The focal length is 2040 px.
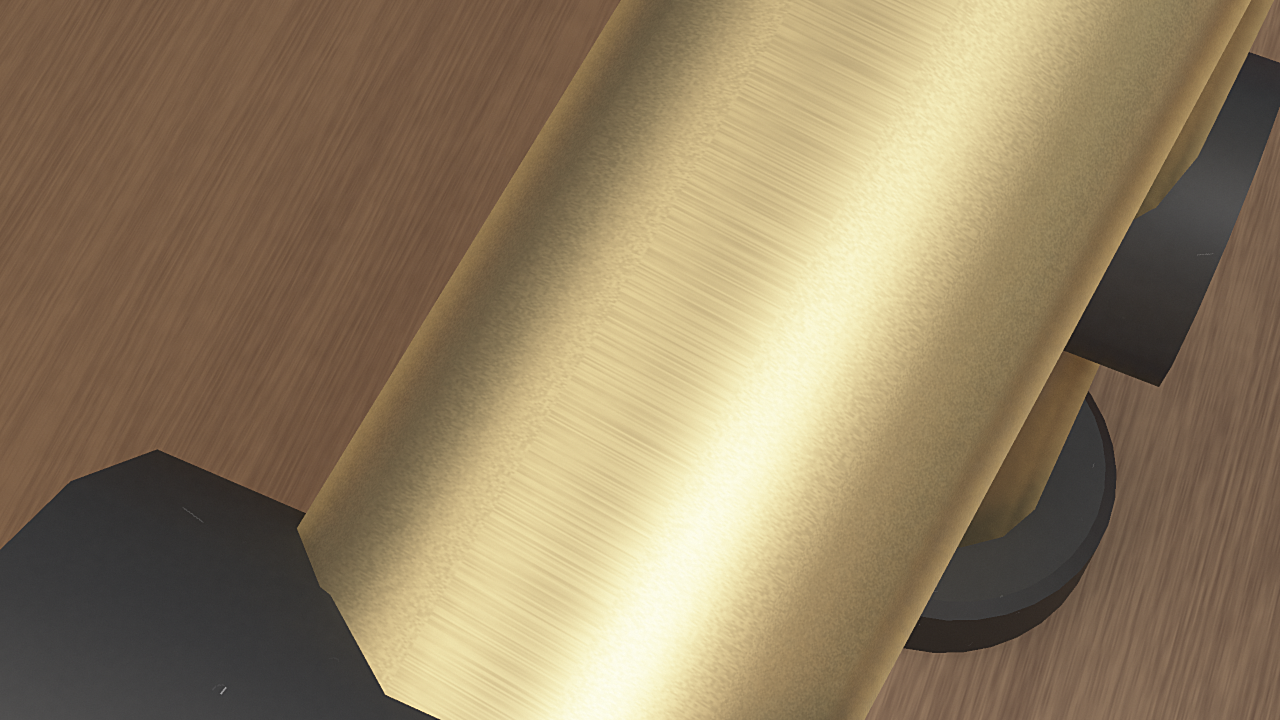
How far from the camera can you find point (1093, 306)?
423 millimetres

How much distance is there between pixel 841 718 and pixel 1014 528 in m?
0.395

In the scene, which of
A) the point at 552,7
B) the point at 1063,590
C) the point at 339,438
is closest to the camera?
the point at 1063,590

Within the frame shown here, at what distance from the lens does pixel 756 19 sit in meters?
0.188

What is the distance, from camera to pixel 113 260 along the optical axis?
168.5 cm

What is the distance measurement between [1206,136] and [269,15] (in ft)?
4.908

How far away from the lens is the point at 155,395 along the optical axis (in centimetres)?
162.8

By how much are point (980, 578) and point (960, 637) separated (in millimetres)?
21

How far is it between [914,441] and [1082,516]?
1.331 feet

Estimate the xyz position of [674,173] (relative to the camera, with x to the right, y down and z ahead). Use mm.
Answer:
(3, -17, 184)

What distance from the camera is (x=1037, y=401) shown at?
0.493 metres

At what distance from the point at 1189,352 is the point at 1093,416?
0.067 metres

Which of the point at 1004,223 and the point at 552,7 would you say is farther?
the point at 552,7

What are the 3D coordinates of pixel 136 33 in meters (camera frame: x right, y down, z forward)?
(-0.443, -0.287, 1.792)

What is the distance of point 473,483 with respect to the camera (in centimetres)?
17.8

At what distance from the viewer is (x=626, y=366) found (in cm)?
17.9

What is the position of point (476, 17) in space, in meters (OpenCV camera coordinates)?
(-0.145, -0.303, 1.803)

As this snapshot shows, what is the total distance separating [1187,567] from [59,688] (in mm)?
488

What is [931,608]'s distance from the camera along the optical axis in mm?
565

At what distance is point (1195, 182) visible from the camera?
0.408 m

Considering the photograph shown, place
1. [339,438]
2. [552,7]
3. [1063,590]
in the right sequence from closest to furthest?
[1063,590] < [339,438] < [552,7]

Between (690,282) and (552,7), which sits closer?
(690,282)

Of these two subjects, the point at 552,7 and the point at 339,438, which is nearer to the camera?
the point at 339,438
